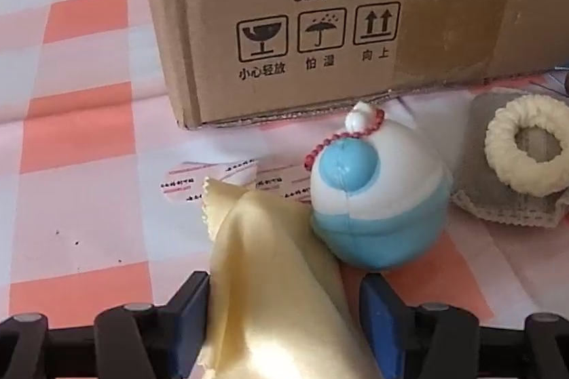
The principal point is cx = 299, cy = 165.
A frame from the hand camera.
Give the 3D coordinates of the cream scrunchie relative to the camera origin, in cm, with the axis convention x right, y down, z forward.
[10.0, -2.2, 18.8]

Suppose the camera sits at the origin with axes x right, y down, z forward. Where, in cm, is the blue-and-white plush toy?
[2.7, 0.6, 14.6]

